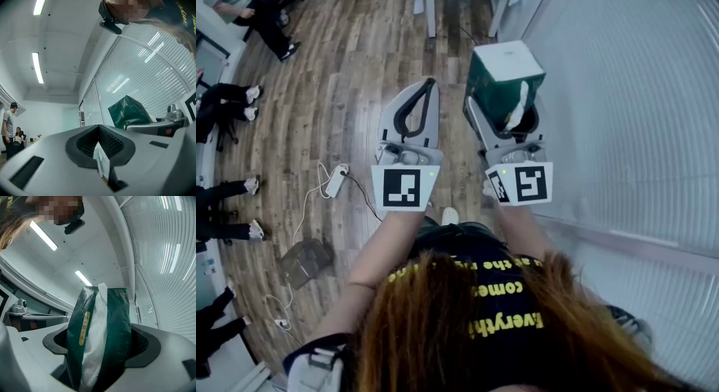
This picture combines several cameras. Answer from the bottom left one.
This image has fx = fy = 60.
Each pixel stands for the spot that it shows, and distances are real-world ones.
The direct distance between pixel (79, 275) and pixel (143, 250) works out to 1.96 m.
Taking depth into account, pixel (81, 241) and pixel (57, 279) are 1.90 m apart.
Measured point to point, pixel (43, 280) and pixel (134, 254) are 3.05 m apart.
